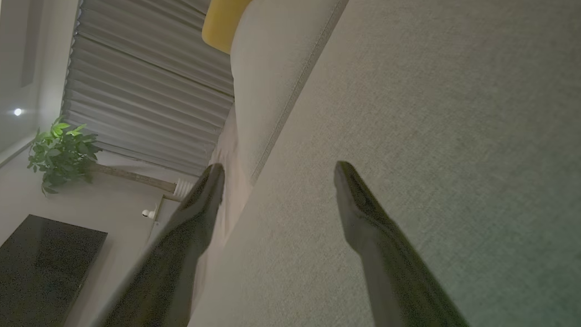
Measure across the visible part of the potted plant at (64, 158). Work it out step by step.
Actual size ≈ 66.5 cm
Edge pixels: (53, 123), (71, 180)
Size in pixels = √((71 − 53)² + (180 − 123)²) = 60 px
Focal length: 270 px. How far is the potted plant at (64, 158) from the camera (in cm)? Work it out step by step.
Depth = focal length × actual size ÷ size in pixels = 270 × 66.5 ÷ 60 = 299.2 cm
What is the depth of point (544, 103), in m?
0.113
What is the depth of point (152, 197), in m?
3.443
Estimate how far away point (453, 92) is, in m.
0.154
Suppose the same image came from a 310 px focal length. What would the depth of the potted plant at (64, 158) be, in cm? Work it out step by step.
Depth = focal length × actual size ÷ size in pixels = 310 × 66.5 ÷ 60 = 343.6 cm
